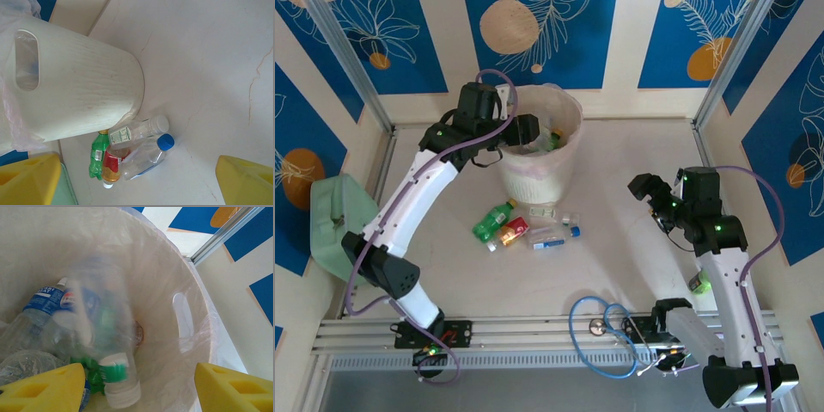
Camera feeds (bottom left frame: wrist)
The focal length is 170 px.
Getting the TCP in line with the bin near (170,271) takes 5 centimeters right and 2 centimeters up.
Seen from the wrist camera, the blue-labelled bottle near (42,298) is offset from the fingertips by 14 centimeters left.
